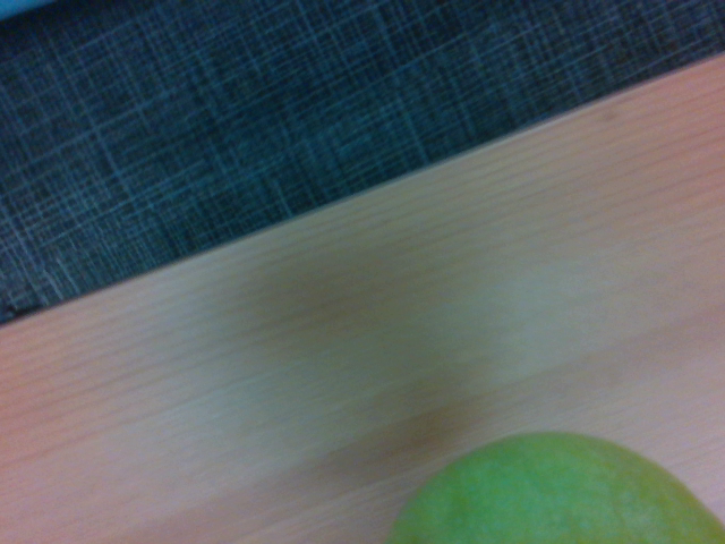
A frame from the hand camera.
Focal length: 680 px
Q: Depth order question: does the point at 582,52 come after the point at 655,236 going away from the camera?
A: yes
Q: Camera distance of the point at 24,405?
A: 21.4 cm
Q: From the camera, how far is the point at 418,396?
A: 21.5 cm
Q: How far off is the point at 538,274 from whoever took this picture?
A: 21.1 cm
Q: Which is nearer in depth, the point at 13,43 or the point at 602,341?
A: the point at 602,341
Q: I need the actual distance from the point at 13,43 to the point at 602,341, not the on-screen one.
A: 63.6 cm
